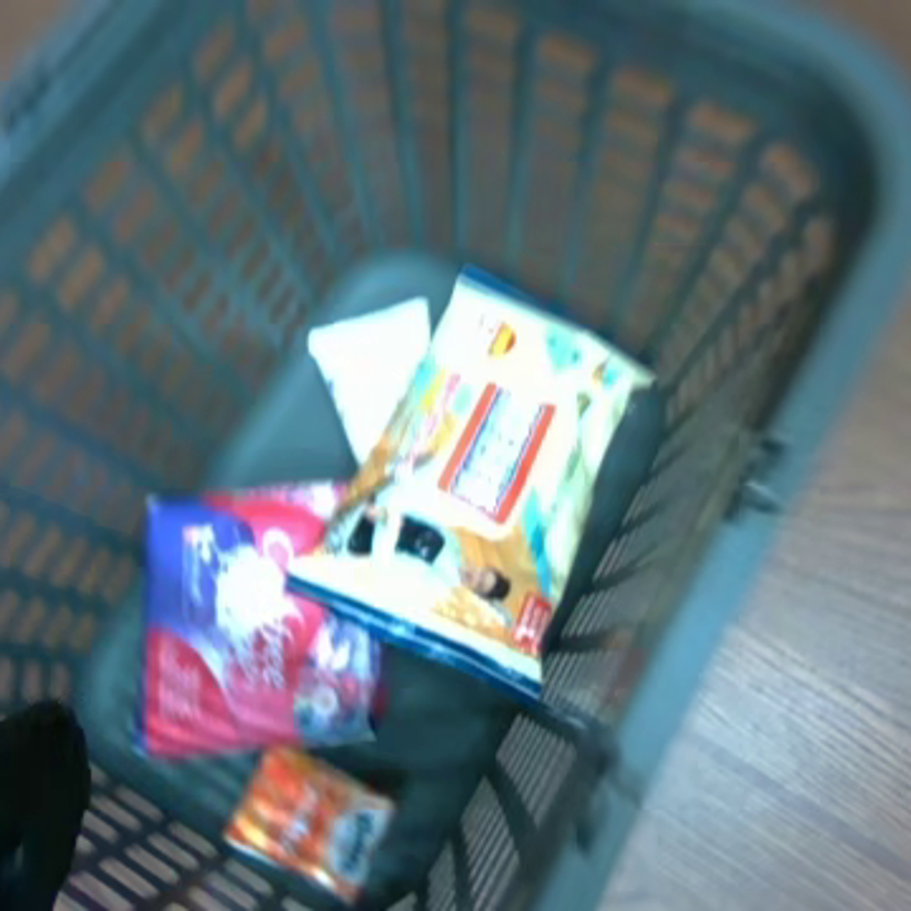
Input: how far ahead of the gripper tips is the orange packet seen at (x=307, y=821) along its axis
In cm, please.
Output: 22.2
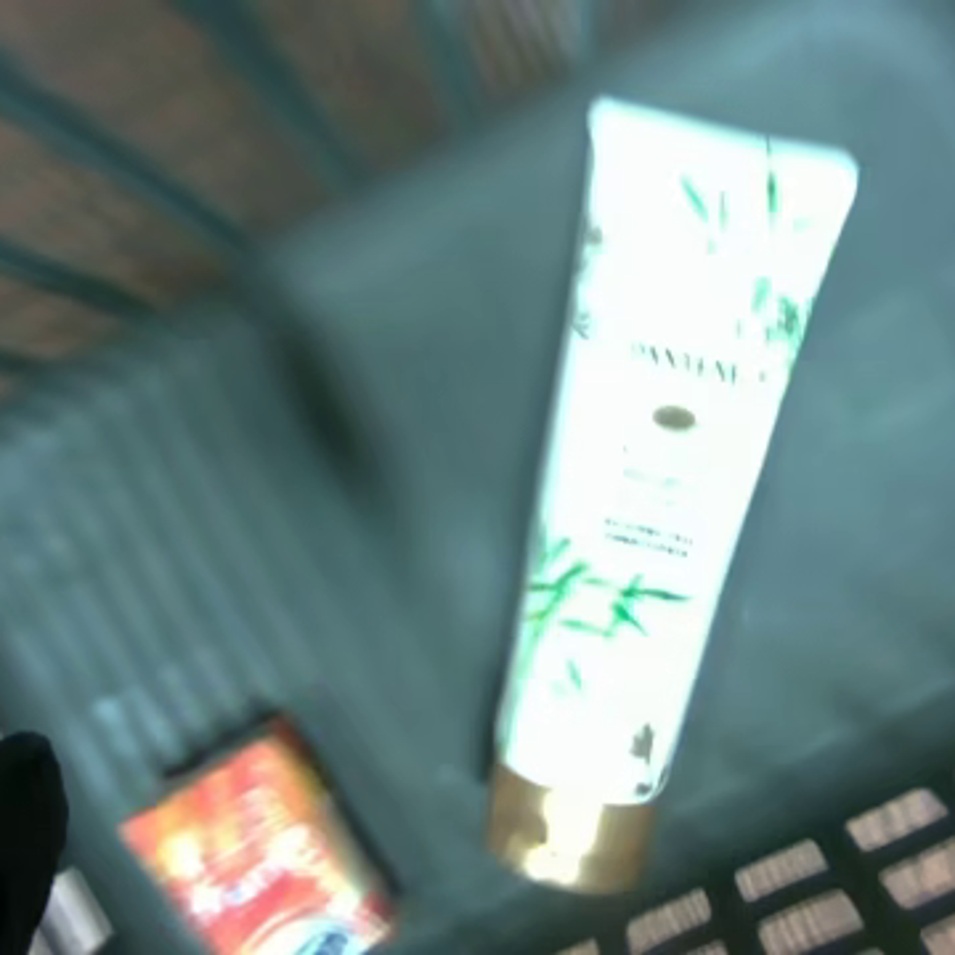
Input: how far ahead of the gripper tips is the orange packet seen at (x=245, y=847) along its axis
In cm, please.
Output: 10.9
